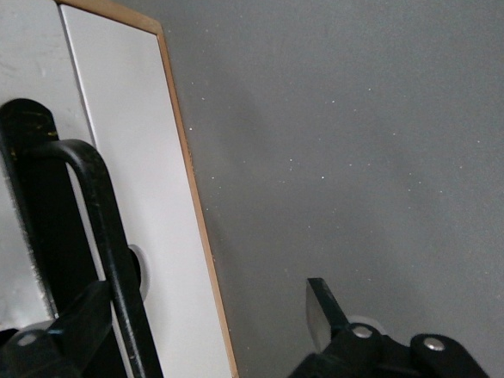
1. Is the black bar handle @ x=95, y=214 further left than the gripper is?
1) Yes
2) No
1
